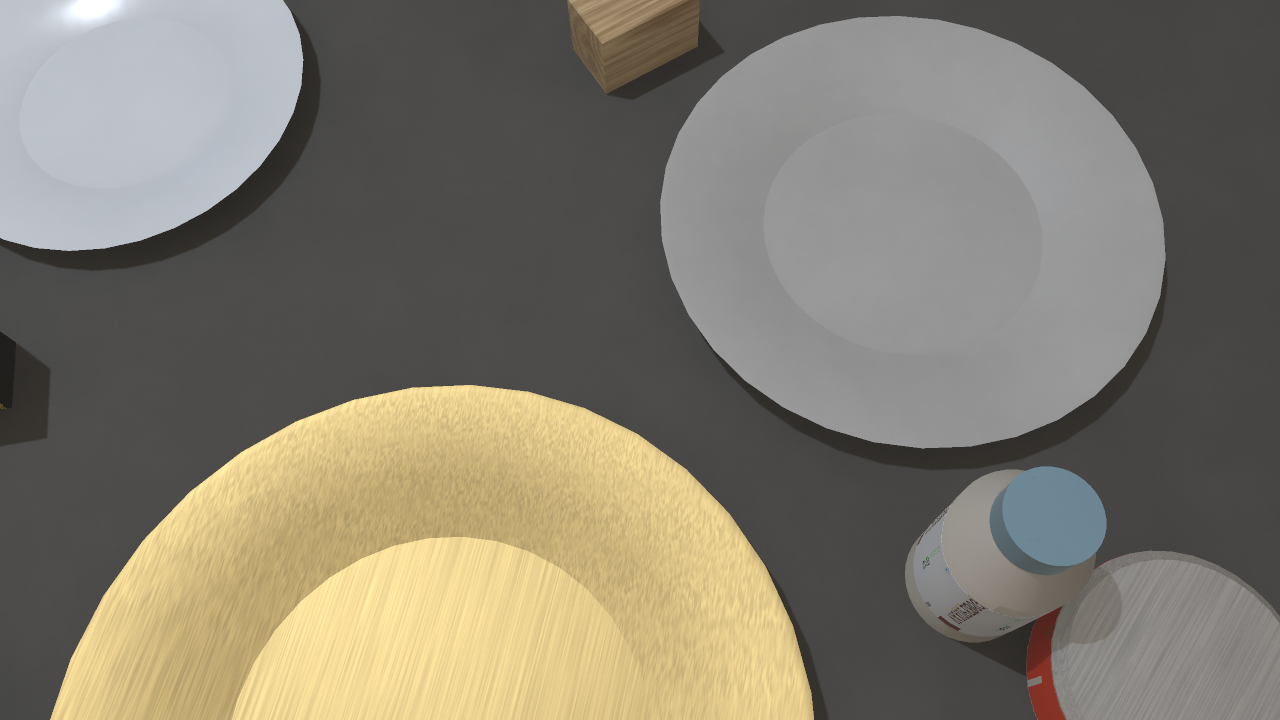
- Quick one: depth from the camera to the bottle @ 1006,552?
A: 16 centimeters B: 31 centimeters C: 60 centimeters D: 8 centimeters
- B
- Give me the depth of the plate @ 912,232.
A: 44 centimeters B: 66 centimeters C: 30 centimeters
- A
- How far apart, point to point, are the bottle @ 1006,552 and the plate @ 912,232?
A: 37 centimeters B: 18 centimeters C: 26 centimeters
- B
